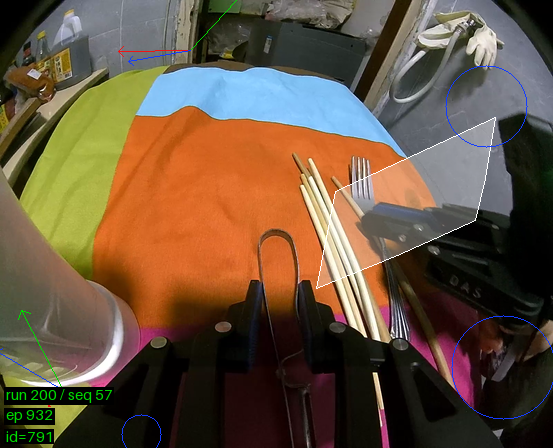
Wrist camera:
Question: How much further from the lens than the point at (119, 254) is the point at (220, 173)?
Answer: 46 mm

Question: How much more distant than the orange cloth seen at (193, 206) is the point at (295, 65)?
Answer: 632 mm

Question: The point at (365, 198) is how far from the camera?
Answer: 180 mm

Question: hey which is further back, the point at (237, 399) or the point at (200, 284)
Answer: the point at (200, 284)

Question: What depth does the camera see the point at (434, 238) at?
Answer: 100 mm

